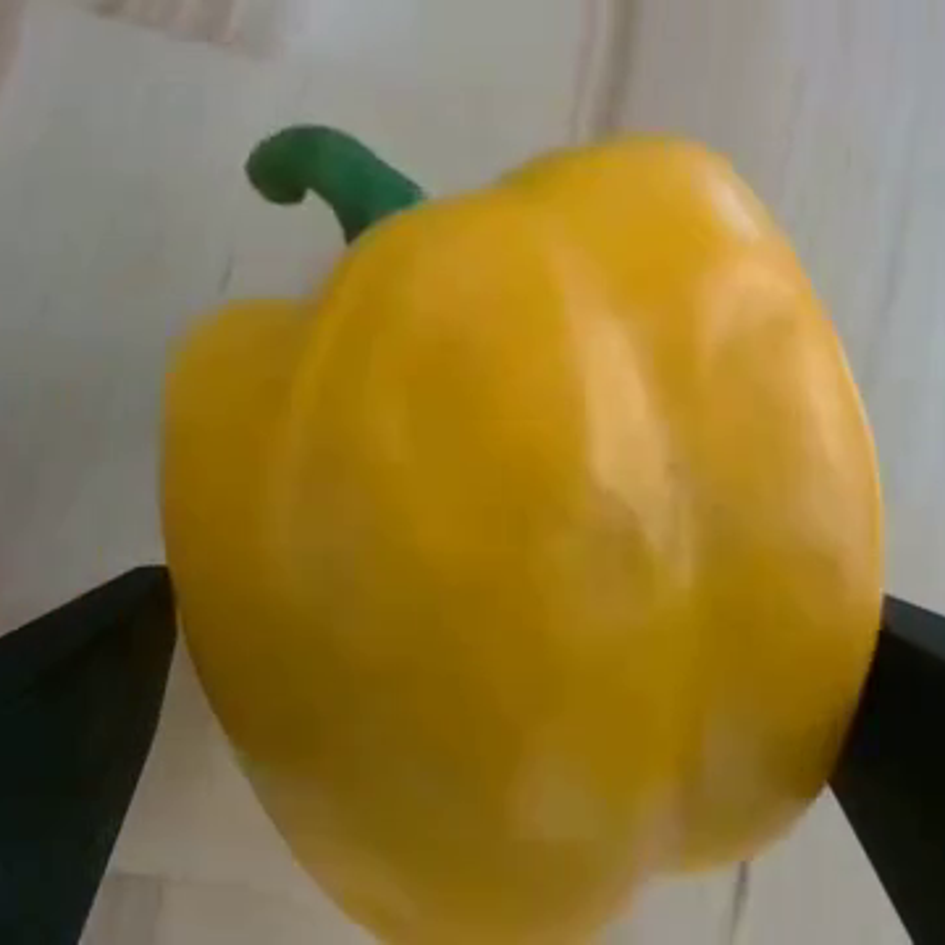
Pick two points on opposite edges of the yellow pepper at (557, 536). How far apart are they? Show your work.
Actual size ≈ 6.8 cm
Edges: (166, 536), (880, 536)
Apparent size = 880 - 166 = 714 px
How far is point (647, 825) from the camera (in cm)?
7.7
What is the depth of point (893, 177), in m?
0.164
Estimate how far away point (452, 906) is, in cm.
8.0
